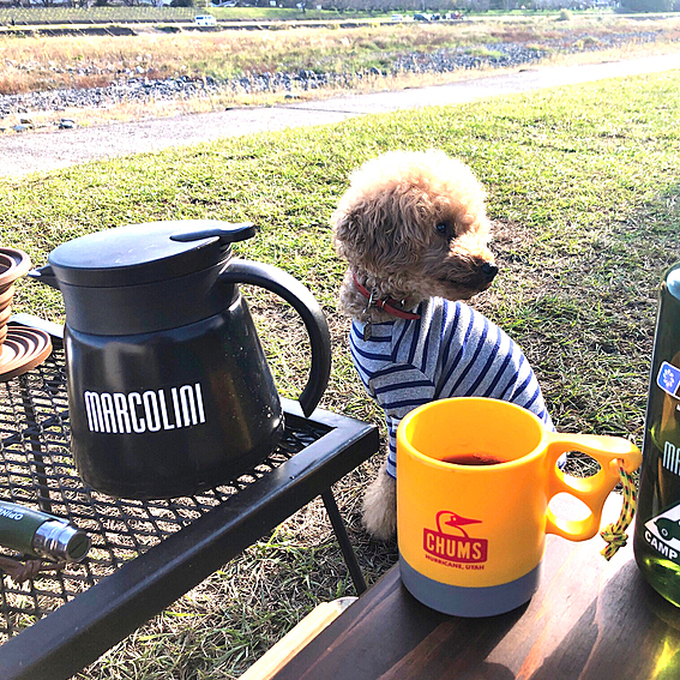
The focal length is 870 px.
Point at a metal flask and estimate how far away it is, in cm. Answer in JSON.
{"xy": [173, 355], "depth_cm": 45.4}
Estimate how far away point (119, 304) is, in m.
0.443
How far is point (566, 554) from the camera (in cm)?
46.2
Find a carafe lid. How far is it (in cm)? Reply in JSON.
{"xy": [145, 251], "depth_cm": 45.0}
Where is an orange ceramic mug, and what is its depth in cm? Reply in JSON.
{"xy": [489, 500], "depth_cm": 38.9}
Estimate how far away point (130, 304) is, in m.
0.443
